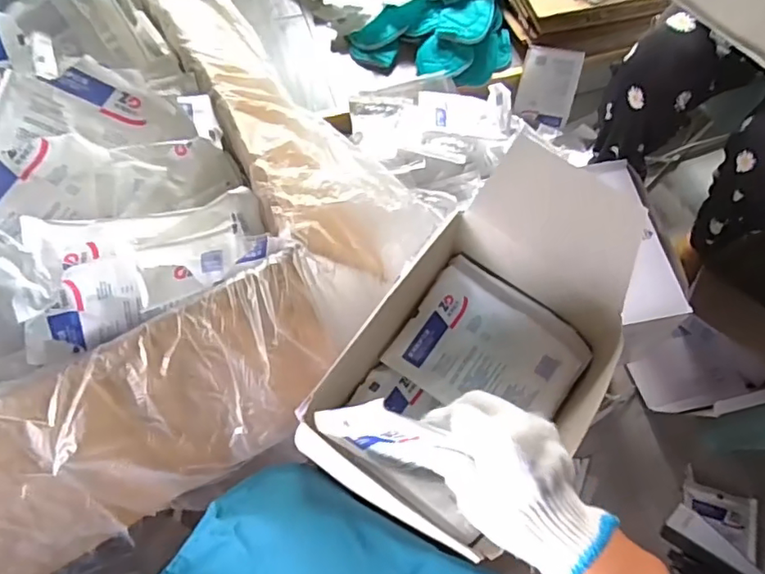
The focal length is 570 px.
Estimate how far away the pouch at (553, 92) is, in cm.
126.6
